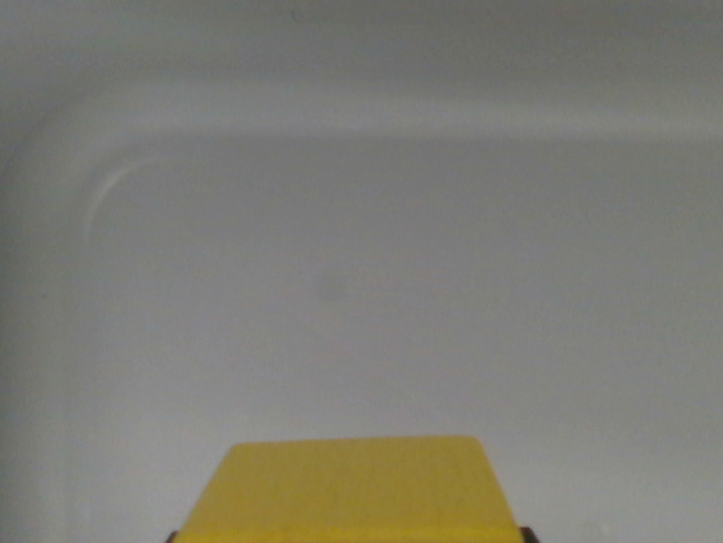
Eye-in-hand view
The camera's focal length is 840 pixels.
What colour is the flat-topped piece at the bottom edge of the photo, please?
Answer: Mustard yellow.
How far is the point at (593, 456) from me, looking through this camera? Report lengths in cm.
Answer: 38.0
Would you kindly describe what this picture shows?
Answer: The picture shows a close view into a plain, pale grey container with a rounded corner, with a yellow piece, probably part of the gripper, at the bottom edge.
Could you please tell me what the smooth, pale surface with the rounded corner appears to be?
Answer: It appears to be the inside of a pale grey tray or bin.
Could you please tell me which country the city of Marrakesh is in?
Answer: Marrakesh is in Morocco.
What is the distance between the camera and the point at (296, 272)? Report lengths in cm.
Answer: 37.5
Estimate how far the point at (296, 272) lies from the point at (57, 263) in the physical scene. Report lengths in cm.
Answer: 10.6
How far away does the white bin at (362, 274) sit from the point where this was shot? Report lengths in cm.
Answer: 37.4
